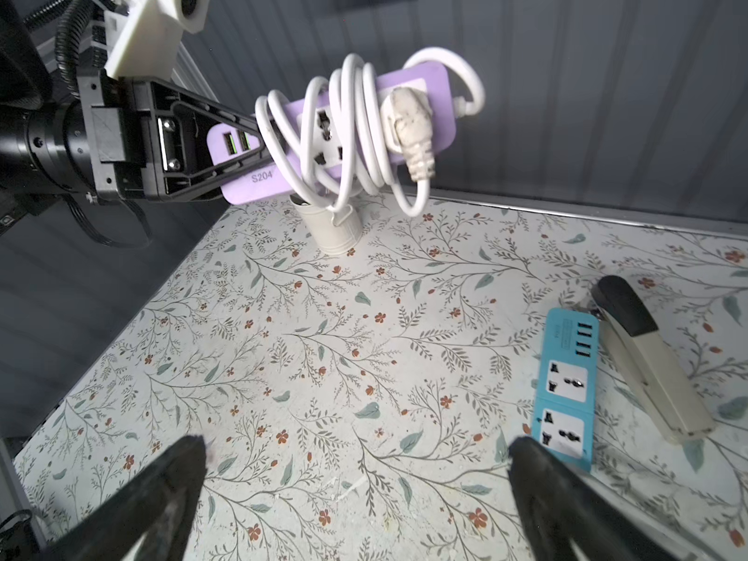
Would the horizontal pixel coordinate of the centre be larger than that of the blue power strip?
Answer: No.
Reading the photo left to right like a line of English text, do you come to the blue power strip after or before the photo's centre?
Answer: After.
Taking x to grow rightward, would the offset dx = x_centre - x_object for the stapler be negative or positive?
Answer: Negative.
